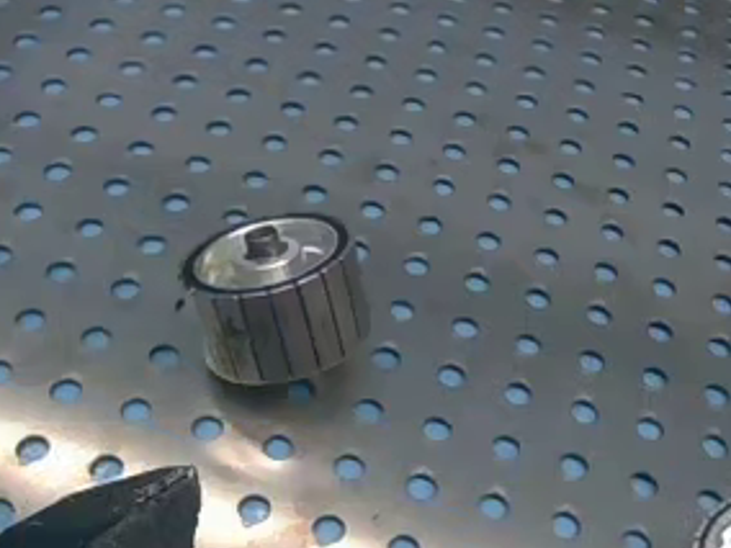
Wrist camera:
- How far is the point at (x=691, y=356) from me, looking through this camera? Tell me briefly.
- Approximately 10.5 in.
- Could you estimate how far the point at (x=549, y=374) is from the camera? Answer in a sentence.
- It's 10.0 in away.
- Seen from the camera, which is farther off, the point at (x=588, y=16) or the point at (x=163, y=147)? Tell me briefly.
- Looks like the point at (x=588, y=16).
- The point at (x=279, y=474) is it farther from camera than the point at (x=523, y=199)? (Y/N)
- N.
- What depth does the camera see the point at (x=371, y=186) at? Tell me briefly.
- 11.5 in.
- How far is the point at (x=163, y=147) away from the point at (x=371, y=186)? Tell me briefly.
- Just about 2.3 in.
